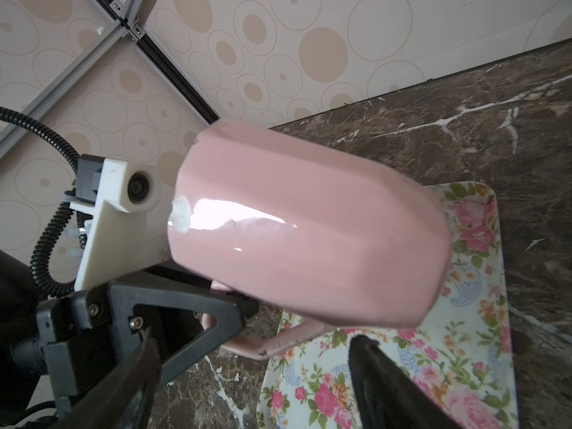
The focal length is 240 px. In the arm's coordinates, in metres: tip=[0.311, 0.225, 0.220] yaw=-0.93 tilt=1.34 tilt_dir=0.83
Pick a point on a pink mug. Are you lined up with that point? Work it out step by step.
Pink mug: at (295, 221)
Going straight down, the gripper lands at: (403, 424)
Offset right in the image ≈ 0.036 m, ignoring height (the point only appears left of the landing spot because of the viewpoint)
Offset up in the image ≈ 0.027 m
Image right, in the arm's axes = (cos(yaw), sin(yaw)) = (cos(-0.93), sin(-0.93)) = (0.598, -0.802)
Image up, in the arm's axes = (-sin(yaw), cos(yaw)) = (0.802, 0.598)
Move = offset right * image right + offset up * image up = 0.036 * (0.598, -0.802) + 0.027 * (0.802, 0.598) = (0.043, -0.013) m
Target = tip + move = (0.311, 0.225) + (0.043, -0.013) = (0.354, 0.212) m
Length of the move = sqrt(0.043^2 + (-0.013)^2) = 0.045 m
Lined up (within 0.02 m)? 0.045 >= 0.02, so no
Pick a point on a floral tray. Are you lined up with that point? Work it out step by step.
Floral tray: at (452, 355)
Going straight down, the gripper lands at: (403, 424)
Offset right in the image ≈ 0.058 m
Offset up in the image ≈ 0.040 m
Image right, in the arm's axes = (cos(yaw), sin(yaw)) = (cos(-0.93), sin(-0.93)) = (0.598, -0.802)
Image up, in the arm's axes = (-sin(yaw), cos(yaw)) = (0.802, 0.598)
Move = offset right * image right + offset up * image up = 0.058 * (0.598, -0.802) + 0.040 * (0.802, 0.598) = (0.067, -0.023) m
Target = tip + move = (0.311, 0.225) + (0.067, -0.023) = (0.378, 0.202) m
Length of the move = sqrt(0.067^2 + (-0.023)^2) = 0.071 m
Lined up (within 0.02 m)? 0.071 >= 0.02, so no
